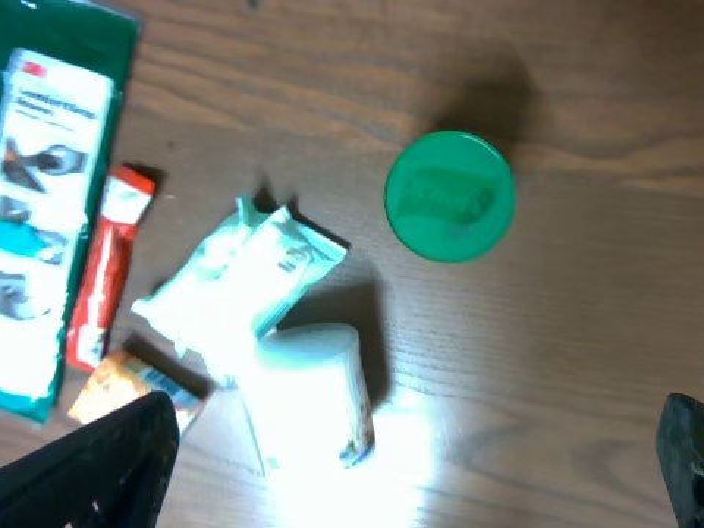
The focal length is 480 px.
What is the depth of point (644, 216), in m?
0.313
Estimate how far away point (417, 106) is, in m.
0.308
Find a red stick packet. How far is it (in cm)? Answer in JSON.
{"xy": [128, 189], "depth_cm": 31.6}
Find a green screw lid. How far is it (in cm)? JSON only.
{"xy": [451, 182], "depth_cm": 22.0}
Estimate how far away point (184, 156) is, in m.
0.322
